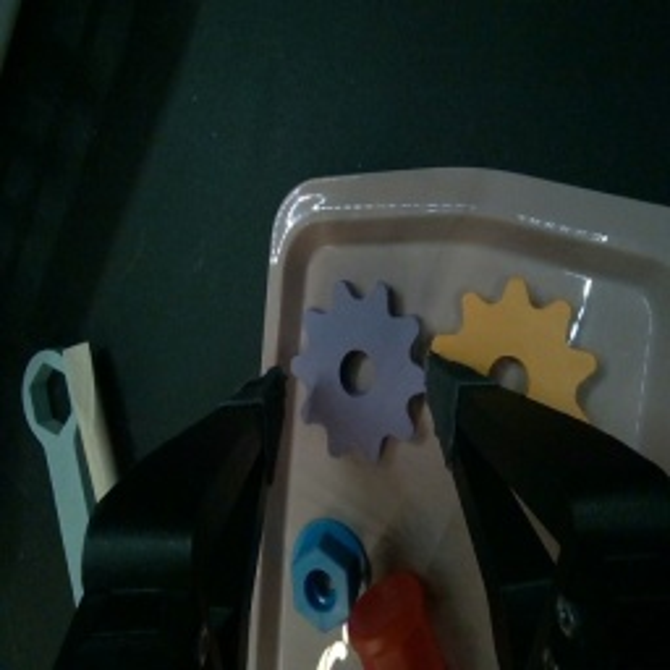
what depth is point column 187, row 213 at
The scene depth at point column 187, row 213 is 187 millimeters.

what depth is point column 158, row 430 at
The scene depth at point column 158, row 430 is 196 millimeters.

what depth is the yellow gear at pixel column 519, row 349 at
The scene depth at the yellow gear at pixel column 519, row 349 is 142 millimeters.

what depth is the pink tray at pixel column 459, row 223 at
The scene depth at the pink tray at pixel column 459, row 223 is 146 millimeters.

